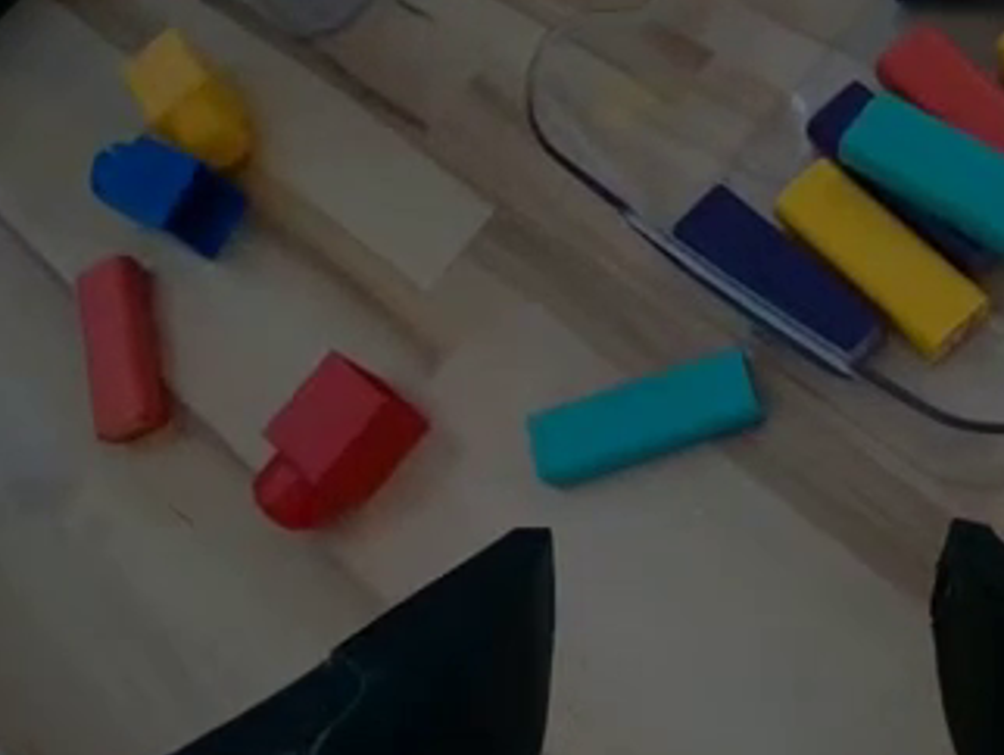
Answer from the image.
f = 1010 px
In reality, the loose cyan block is 1.1 inches wide.
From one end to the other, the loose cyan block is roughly 3.0 inches.
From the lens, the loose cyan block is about 13.0 inches away.
